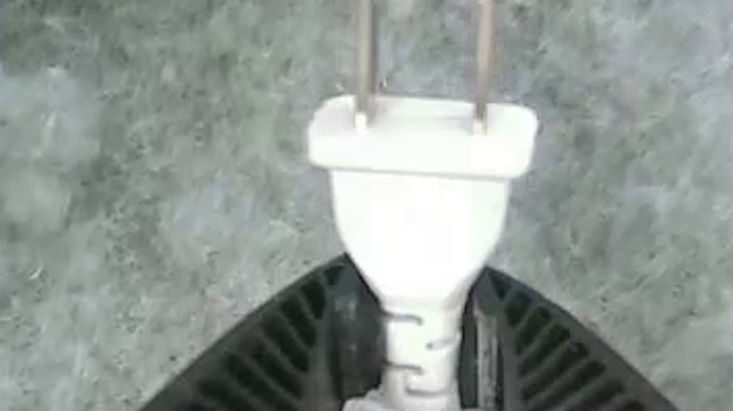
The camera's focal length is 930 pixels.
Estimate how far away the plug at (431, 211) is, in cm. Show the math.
Actual span: about 2.2 cm
Edges: (330, 178), (500, 235)
Span in the image = sqrt((500 - 330)^2 + (235 - 178)^2) = 179 px
Depth = focal length * actual span / span in the image = 930 * 2.2 / 179 = 11.4 cm
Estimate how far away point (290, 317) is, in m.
0.111
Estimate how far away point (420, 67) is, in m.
0.203
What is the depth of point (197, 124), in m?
0.190
